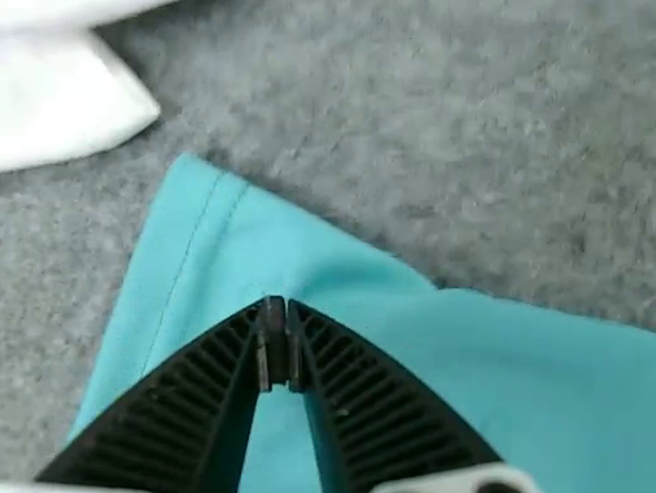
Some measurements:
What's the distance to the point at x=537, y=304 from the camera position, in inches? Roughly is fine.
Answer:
7 inches
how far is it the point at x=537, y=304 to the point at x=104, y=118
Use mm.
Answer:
125 millimetres
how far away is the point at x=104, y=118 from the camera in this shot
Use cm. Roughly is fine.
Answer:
14 centimetres
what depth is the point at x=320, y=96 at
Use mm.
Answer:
153 millimetres
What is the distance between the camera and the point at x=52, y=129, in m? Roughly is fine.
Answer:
0.14 metres
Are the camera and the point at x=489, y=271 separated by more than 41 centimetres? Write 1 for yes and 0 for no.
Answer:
0
